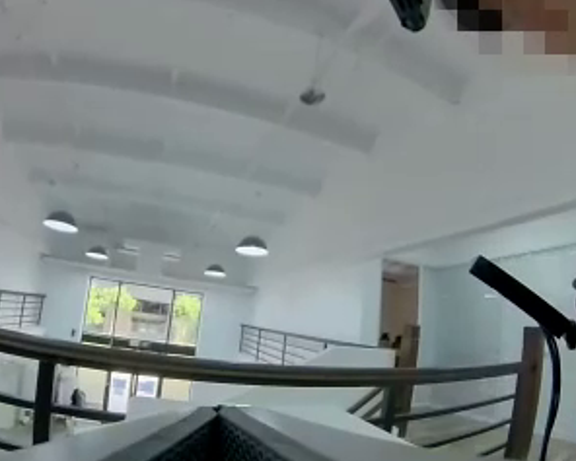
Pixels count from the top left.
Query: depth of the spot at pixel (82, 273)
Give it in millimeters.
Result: 5161 mm.
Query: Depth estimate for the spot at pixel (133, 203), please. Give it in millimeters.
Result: 5520 mm from the camera.
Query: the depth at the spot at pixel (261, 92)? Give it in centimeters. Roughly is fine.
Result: Roughly 352 cm from the viewpoint.
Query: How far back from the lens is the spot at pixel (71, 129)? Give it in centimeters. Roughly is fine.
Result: It's about 374 cm away.
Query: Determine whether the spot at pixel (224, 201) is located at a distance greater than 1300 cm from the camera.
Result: no
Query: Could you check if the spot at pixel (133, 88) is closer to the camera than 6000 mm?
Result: yes
